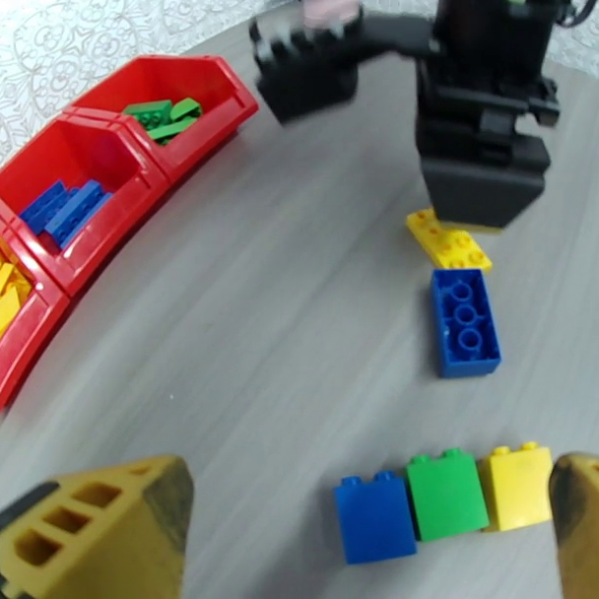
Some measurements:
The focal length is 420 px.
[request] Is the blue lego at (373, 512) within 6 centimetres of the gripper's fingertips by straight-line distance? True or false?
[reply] false
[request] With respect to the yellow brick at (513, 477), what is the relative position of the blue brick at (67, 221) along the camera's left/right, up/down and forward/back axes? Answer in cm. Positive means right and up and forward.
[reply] [-31.8, 14.6, 10.0]
